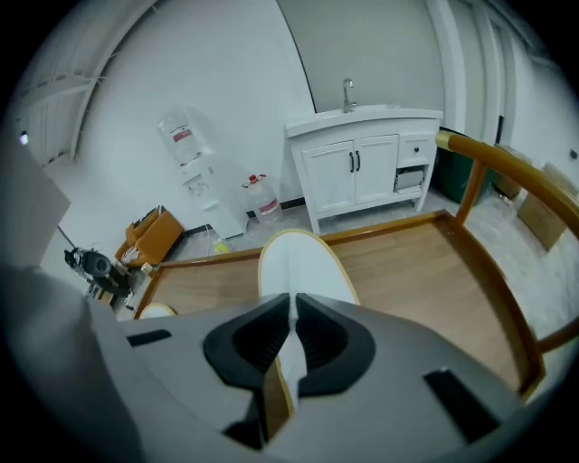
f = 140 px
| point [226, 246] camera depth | 48.2 inches |
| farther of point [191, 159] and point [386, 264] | point [191, 159] |
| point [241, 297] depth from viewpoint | 7.0 inches |
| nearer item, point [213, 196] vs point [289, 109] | point [289, 109] |
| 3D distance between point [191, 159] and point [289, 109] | 36.9 inches |
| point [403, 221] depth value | 7.0 inches |
